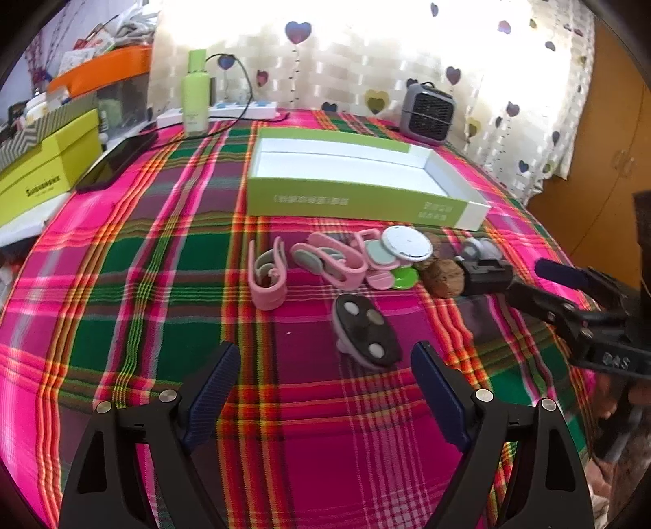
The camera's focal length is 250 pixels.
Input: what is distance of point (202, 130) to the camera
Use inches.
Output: About 12.7 in.
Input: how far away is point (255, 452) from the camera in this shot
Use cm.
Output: About 8.9 cm.
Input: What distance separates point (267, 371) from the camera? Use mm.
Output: About 118 mm.
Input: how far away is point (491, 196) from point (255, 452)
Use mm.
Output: About 452 mm.
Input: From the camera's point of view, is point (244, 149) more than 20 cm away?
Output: Yep.
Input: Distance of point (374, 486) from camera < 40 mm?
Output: Nope.
